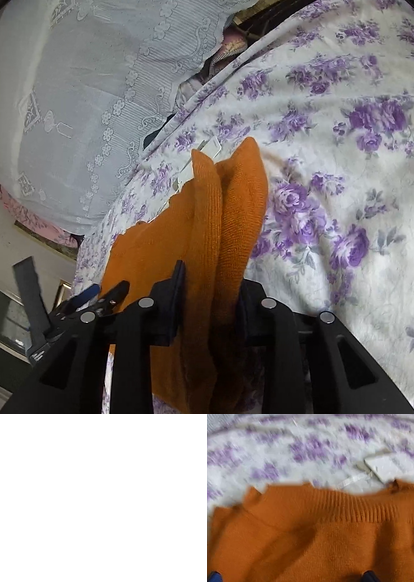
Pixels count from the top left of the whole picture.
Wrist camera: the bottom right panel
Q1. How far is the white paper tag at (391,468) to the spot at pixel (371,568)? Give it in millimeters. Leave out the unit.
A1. 157

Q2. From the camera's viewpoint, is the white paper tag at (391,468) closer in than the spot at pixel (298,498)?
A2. nope

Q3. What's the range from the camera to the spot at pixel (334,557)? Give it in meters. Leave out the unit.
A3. 0.116

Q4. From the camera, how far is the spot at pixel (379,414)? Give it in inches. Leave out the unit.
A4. 11.5

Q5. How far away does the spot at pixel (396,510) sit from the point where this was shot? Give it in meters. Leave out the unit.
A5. 0.136

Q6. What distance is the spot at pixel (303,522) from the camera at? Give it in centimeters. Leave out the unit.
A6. 14.6

